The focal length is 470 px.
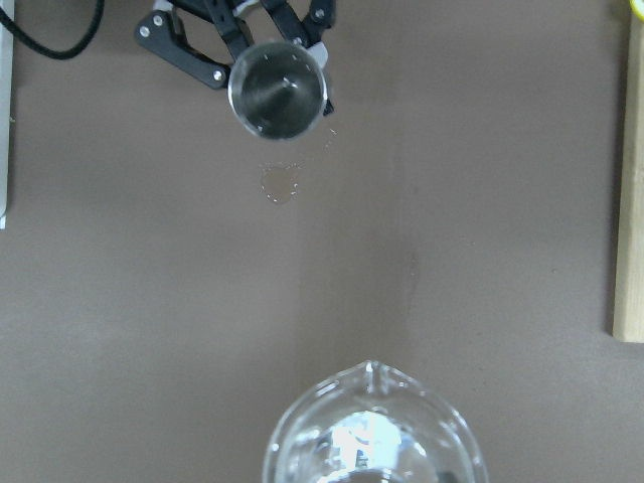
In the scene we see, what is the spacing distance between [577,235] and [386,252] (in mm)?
171

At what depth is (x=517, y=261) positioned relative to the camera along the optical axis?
0.423 meters

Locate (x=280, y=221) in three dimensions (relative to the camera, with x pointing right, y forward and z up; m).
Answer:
(-0.040, 0.435, 0.017)

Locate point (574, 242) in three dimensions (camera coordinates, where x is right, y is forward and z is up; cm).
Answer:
(22.6, 41.9, -0.2)

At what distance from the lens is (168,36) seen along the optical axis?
262 millimetres

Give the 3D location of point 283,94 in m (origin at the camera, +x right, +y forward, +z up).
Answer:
(-0.020, 0.236, 0.074)

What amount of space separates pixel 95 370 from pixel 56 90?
272 mm

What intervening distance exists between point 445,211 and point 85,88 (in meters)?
0.358

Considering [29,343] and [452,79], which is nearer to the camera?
[452,79]

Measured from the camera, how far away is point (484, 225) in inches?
16.68

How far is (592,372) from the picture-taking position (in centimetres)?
42.2

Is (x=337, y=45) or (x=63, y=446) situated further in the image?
(x=63, y=446)

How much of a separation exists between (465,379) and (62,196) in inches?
16.44

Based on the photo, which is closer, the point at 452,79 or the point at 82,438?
the point at 452,79

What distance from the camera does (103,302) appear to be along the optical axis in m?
0.447

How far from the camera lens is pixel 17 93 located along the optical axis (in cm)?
44.5

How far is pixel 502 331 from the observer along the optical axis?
1.397ft

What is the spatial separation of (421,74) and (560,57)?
0.124 metres

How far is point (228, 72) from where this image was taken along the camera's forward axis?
0.893 ft

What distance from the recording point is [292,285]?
0.436 metres

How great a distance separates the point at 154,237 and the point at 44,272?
114 millimetres
